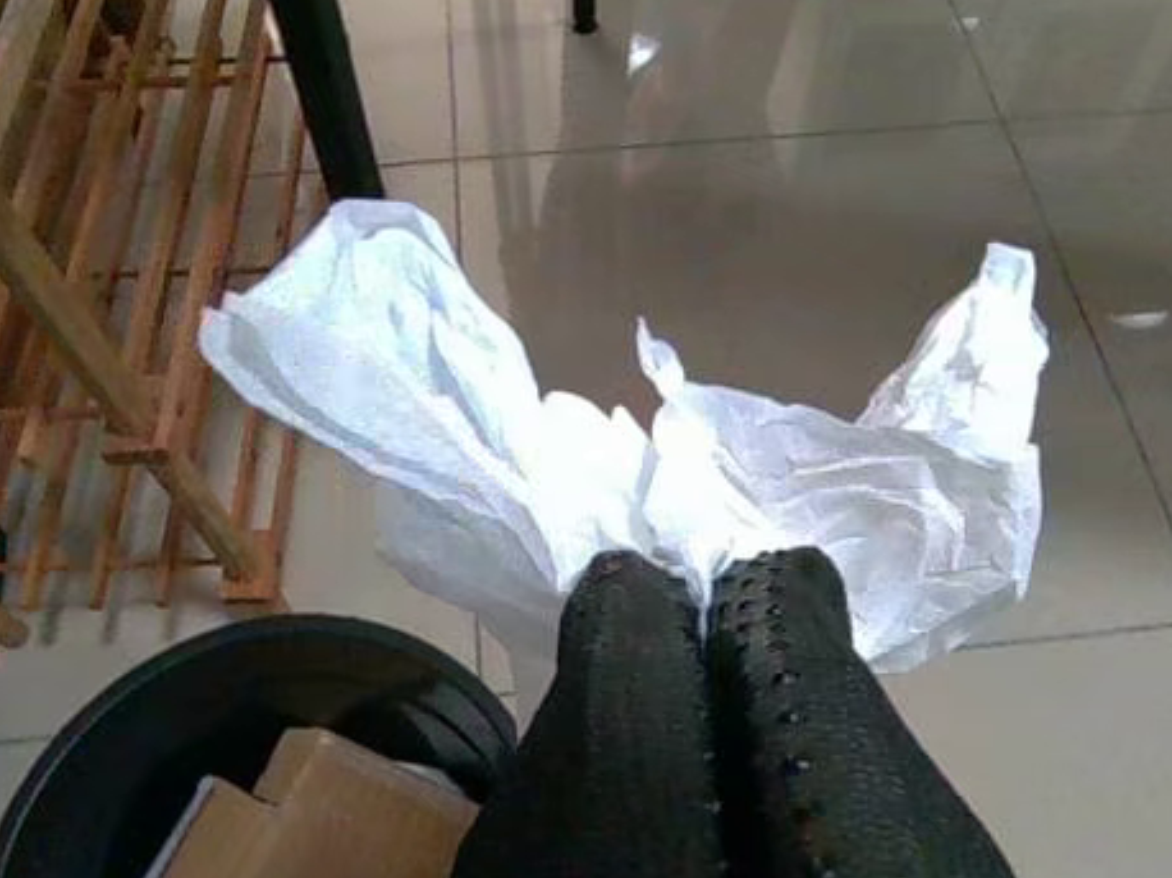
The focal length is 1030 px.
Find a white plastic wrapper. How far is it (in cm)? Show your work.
Position in the image: (362, 344)
Edges: (329, 447), (1041, 496)
Apparent size = sqrt((1041 - 329)^2 + (496 - 447)^2) = 714 px
Physical size ≈ 8.0 cm
Distance = focal length * physical size / apparent size = 1030 * 8.0 / 714 = 11.5 cm
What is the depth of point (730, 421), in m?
0.12
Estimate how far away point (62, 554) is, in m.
0.75
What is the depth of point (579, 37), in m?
1.02
